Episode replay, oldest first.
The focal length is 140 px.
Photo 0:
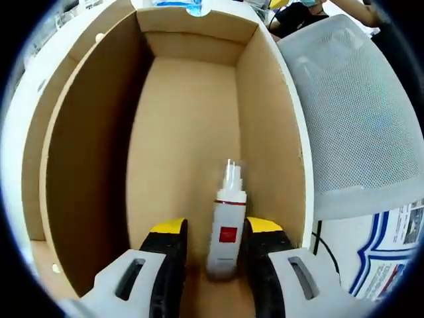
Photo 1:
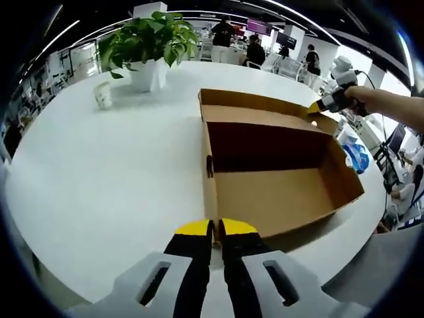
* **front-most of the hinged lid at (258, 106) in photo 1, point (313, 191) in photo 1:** Point (313, 191) in photo 1.
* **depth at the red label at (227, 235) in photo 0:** 10 centimeters.
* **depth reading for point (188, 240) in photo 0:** 12 centimeters.
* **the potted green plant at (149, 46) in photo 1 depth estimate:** 27 centimeters.
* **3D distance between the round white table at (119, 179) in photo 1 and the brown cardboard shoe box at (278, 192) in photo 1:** 28 centimeters.
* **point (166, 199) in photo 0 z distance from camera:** 13 centimeters.
